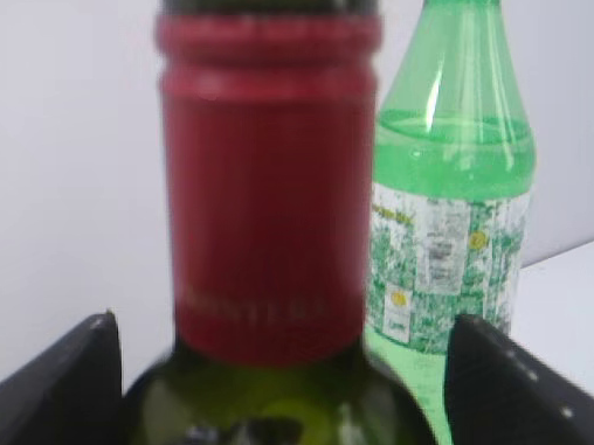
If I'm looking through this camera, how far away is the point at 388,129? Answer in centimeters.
About 20.2 cm.
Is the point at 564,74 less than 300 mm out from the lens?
No.
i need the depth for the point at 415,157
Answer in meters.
About 0.194 m.
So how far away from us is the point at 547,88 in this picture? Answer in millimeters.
About 415 mm.
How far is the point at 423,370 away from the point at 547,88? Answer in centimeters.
About 28.4 cm.
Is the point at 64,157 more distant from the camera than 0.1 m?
Yes.
